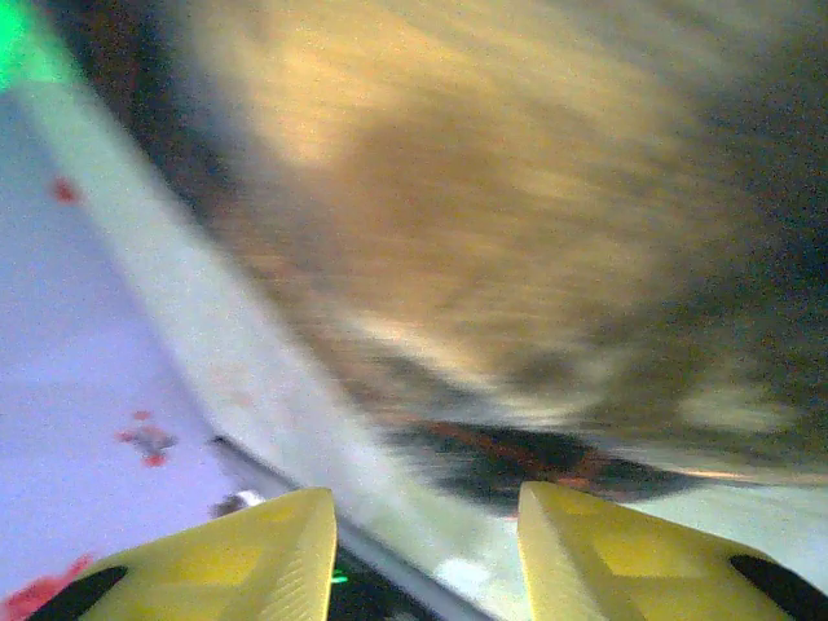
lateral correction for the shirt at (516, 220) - Right
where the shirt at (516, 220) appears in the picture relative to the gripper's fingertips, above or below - Above
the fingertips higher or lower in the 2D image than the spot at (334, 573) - Higher
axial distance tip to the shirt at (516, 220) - 29 millimetres
